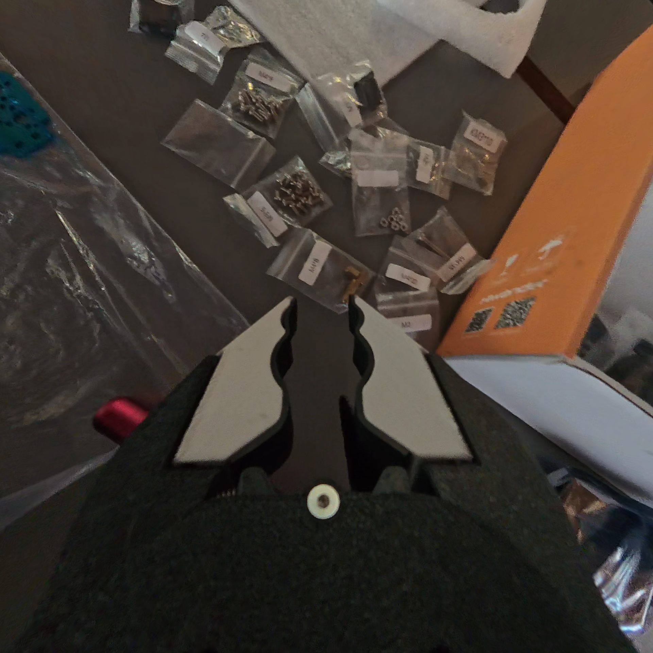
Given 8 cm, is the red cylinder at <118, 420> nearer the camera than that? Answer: No.
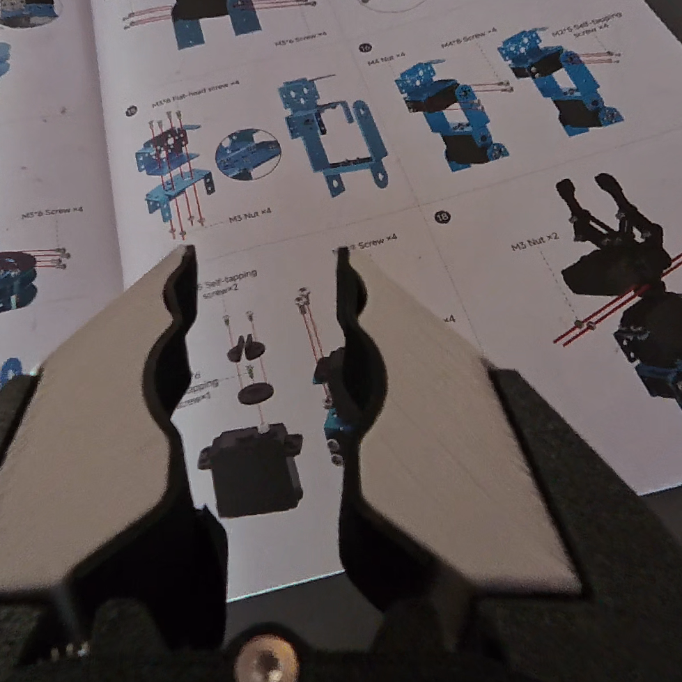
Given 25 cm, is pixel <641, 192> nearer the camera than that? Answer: Yes.
